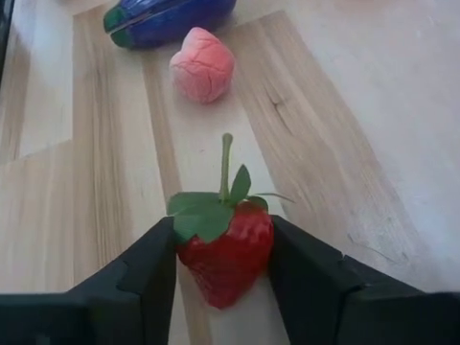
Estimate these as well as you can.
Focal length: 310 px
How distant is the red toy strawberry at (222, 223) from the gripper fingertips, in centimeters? 1.7cm
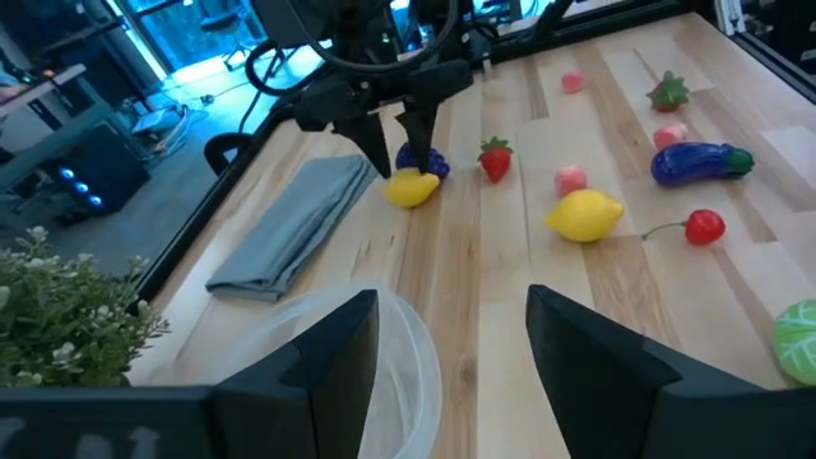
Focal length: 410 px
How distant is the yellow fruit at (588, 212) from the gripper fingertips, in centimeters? 26.5cm
